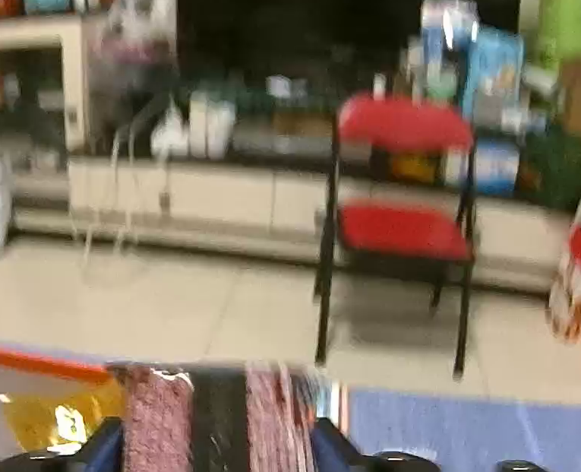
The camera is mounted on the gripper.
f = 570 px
What is the distance between the dark red packet located at <219, 452> and the surface at <292, 20>, measured point to point? Don't use digits. -> one hundred sixty centimetres
What is the distance between the surface at <155, 275> and the surface at <492, 426>, measured point to point? Don't use digits. -> one hundred fifteen centimetres
What is the distance between the surface at <370, 95> and the surface at <38, 109>, measured point to point? Don't use digits. -> ninety-seven centimetres
